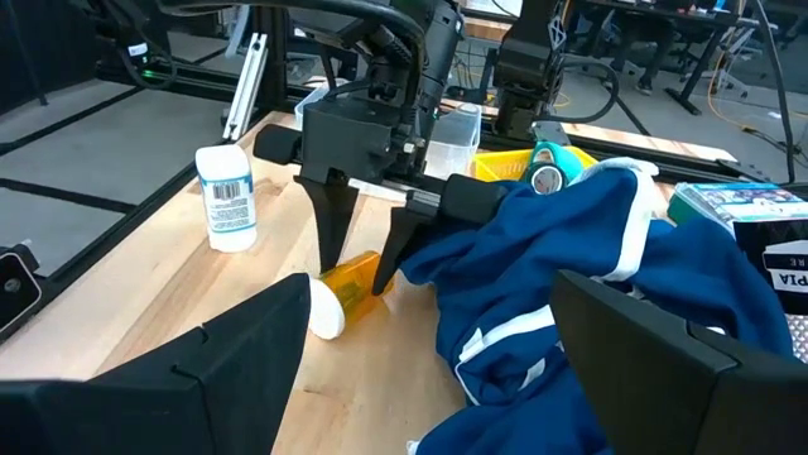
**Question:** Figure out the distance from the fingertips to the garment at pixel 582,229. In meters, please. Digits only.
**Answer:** 0.127

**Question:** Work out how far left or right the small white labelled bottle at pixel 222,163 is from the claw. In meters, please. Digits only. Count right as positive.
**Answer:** -0.152

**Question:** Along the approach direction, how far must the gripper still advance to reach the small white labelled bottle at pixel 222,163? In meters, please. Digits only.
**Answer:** 0.221

